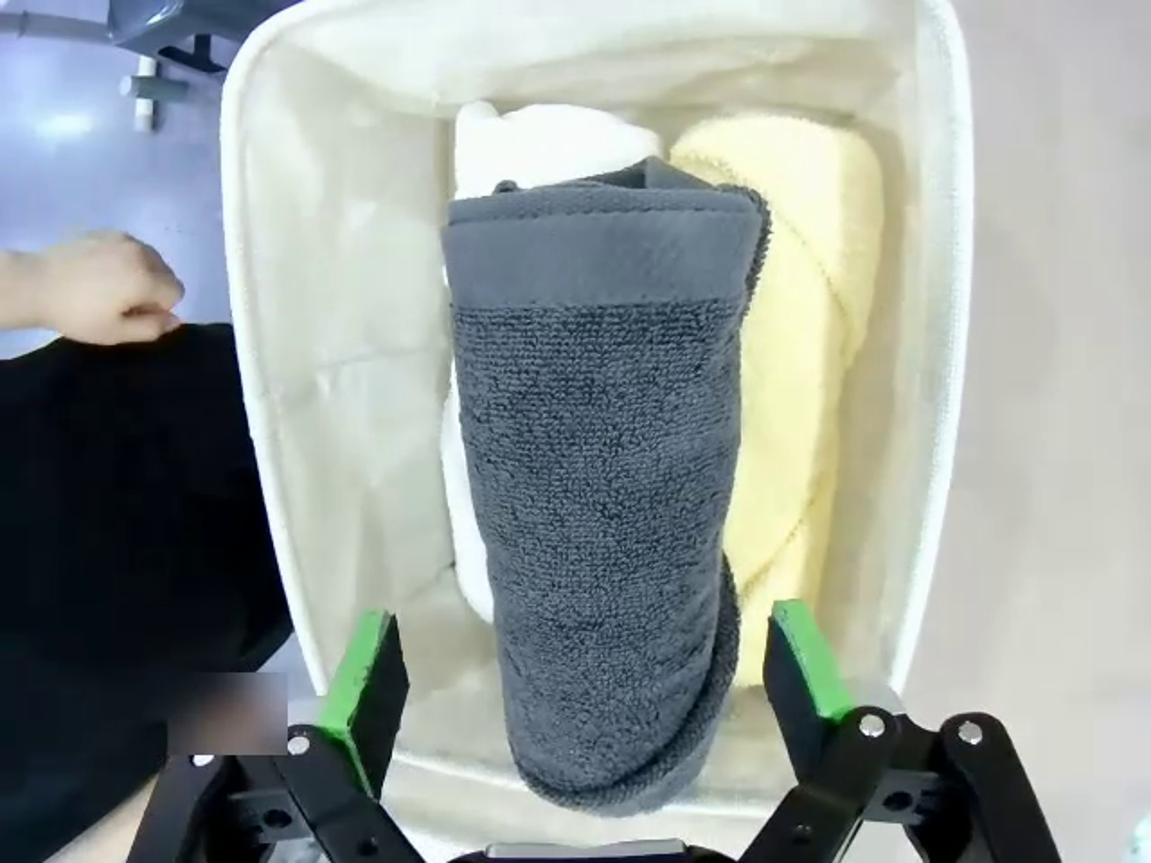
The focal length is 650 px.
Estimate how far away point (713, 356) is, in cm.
15.0
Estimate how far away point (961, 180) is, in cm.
13.2
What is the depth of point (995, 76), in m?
0.21
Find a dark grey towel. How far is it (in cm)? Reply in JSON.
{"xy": [601, 504], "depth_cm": 15.7}
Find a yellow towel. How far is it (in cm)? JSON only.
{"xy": [799, 324], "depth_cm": 20.1}
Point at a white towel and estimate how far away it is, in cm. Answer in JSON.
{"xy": [540, 153], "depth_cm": 20.9}
